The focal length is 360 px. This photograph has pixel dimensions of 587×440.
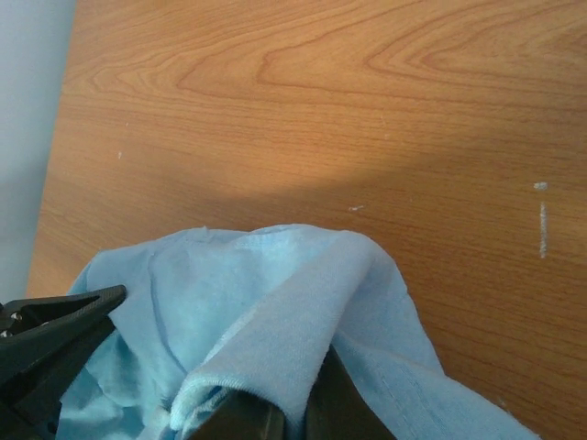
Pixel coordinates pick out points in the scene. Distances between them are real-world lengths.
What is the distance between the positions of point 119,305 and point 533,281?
22.8 cm

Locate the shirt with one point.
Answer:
(275, 311)

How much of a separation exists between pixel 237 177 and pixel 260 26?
0.386 feet

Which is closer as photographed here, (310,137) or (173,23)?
(310,137)

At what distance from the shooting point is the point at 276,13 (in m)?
0.26

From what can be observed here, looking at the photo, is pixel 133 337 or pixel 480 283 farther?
pixel 133 337

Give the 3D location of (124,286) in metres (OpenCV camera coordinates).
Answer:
(-0.113, 0.046, 0.239)

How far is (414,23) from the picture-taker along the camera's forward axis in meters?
0.20

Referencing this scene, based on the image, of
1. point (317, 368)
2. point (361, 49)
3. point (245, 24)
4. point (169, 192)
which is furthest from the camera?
point (169, 192)

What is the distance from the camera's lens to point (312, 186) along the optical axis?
0.760 ft

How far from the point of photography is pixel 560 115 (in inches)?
6.02

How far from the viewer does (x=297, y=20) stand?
250 millimetres

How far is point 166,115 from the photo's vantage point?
0.34m

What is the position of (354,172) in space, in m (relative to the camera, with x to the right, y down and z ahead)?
(0.036, -0.027, 0.213)

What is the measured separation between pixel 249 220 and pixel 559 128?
0.619ft

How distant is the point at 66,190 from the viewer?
19.09 inches

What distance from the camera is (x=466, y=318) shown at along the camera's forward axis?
6.67 inches

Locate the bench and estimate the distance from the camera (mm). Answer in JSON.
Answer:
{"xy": [321, 101], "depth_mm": 232}

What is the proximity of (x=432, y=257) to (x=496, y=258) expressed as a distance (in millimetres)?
29
